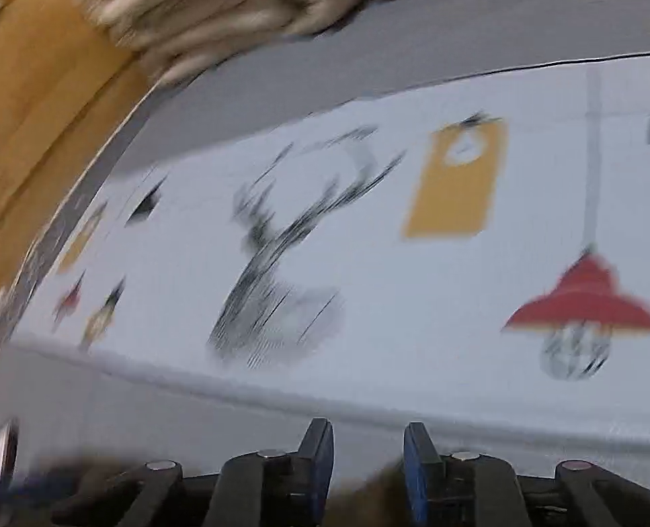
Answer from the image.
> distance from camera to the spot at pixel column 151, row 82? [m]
about 1.018 meters
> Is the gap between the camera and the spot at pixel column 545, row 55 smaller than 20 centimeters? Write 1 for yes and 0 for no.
0
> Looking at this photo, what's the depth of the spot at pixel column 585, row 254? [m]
about 0.259 meters
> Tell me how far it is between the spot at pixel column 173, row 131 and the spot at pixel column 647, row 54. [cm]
about 66.6 centimeters
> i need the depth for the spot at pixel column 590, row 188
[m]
about 0.285 meters
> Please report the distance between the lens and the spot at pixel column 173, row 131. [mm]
about 764 millimeters
